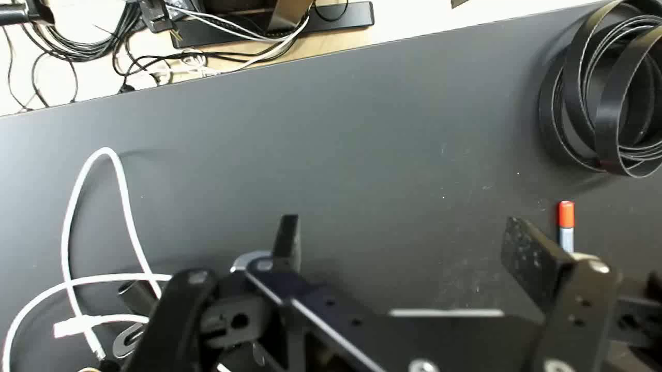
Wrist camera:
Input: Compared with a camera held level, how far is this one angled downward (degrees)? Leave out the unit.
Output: 73
